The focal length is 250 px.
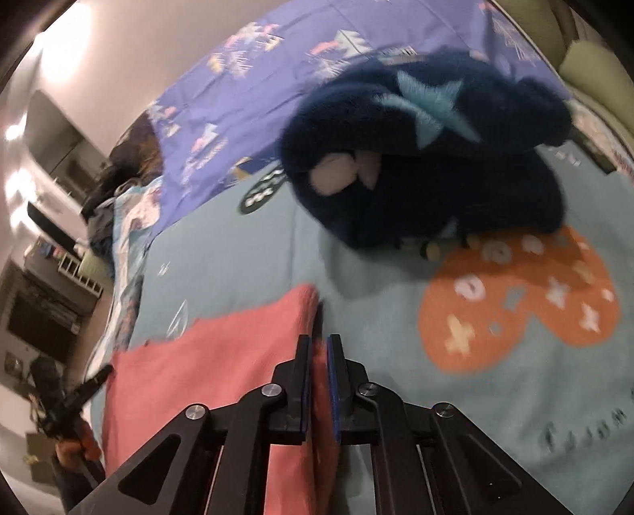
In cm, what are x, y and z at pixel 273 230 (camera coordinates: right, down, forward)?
(-4.4, -2.7, 24.6)

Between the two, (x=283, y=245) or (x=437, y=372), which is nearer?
(x=437, y=372)

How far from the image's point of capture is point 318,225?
0.21 metres

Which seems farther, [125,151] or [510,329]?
[125,151]

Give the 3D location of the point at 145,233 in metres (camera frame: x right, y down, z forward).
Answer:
(-0.718, -0.115, 0.858)

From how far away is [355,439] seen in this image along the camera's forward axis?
60 millimetres

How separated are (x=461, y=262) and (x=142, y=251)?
103.5 cm

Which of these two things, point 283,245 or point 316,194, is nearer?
point 316,194

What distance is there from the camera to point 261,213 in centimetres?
28.0

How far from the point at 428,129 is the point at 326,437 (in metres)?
0.16

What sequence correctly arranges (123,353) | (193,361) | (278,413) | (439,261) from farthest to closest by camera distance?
1. (123,353)
2. (193,361)
3. (439,261)
4. (278,413)

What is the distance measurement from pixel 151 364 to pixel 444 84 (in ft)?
1.15

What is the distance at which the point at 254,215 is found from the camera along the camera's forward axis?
0.28m

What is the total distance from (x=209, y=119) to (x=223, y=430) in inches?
40.58

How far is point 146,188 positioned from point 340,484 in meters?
1.31

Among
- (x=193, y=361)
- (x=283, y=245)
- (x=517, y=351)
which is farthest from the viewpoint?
(x=283, y=245)

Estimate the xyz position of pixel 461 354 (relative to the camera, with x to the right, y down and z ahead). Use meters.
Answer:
(0.074, 0.048, 0.104)

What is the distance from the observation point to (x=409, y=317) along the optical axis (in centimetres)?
13.1

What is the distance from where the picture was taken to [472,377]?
0.09 meters

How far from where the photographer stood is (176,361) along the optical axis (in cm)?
19.3

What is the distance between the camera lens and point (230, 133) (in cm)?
67.7

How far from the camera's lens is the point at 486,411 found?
0.261 feet
